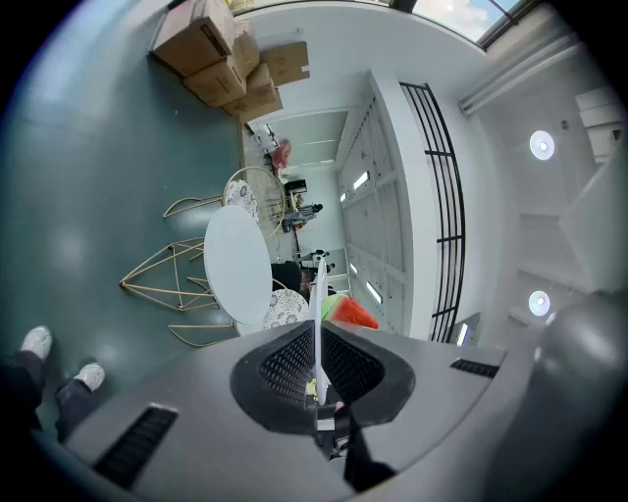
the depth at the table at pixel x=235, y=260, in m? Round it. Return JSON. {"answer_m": 0.5}
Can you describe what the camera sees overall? The wide fisheye view is turned on its side and shows a bright indoor space with white walls and ceiling lights. There is a round white table with gold-coloured legs, patterned chairs, and a pile of cardboard boxes. A dark gripper-like device is in the foreground, and someone's legs and light-coloured shoes show at the edge.
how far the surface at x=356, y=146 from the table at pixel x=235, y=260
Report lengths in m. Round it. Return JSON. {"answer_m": 4.9}
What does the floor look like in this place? The floor is smooth and grey-green.
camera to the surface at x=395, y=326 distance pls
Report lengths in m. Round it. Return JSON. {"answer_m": 3.3}
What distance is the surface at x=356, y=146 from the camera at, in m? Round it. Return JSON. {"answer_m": 3.9}
